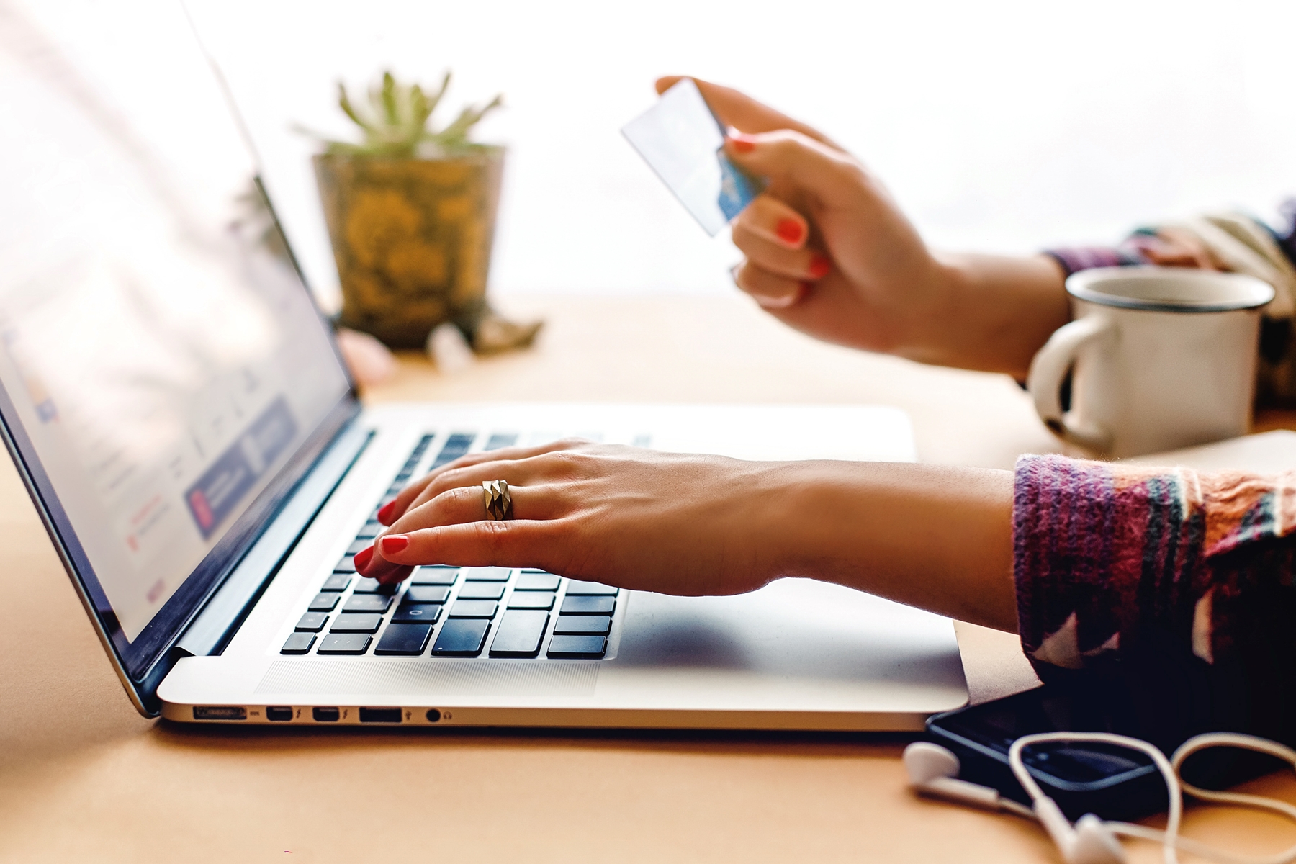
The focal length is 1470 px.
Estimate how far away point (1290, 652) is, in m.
0.442
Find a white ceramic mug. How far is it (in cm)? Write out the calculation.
Location: (1151, 361)
Edges: (1035, 399), (1273, 298)
Apparent span = sqrt((1273 - 1035)^2 + (399 - 298)^2) = 259 px
True span: about 11.1 cm
Depth = focal length * true span / apparent span = 1470 * 11.1 / 259 = 63.0 cm
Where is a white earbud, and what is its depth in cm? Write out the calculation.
Location: (945, 776)
Edges: (905, 752), (1004, 808)
Apparent span = sqrt((1004 - 905)^2 + (808 - 752)^2) = 114 px
True span: about 3.4 cm
Depth = focal length * true span / apparent span = 1470 * 3.4 / 114 = 43.8 cm
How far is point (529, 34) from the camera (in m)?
0.997
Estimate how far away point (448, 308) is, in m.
0.867
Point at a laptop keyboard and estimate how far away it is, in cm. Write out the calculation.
Location: (451, 601)
Edges: (311, 599), (615, 606)
Apparent span = sqrt((615 - 311)^2 + (606 - 599)^2) = 304 px
True span: about 10.5 cm
Depth = focal length * true span / apparent span = 1470 * 10.5 / 304 = 50.8 cm
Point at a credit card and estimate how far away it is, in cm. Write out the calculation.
Location: (693, 155)
Edges: (657, 101), (732, 218)
Apparent span = sqrt((732 - 657)^2 + (218 - 101)^2) = 139 px
True span: about 6.3 cm
Depth = focal length * true span / apparent span = 1470 * 6.3 / 139 = 66.6 cm
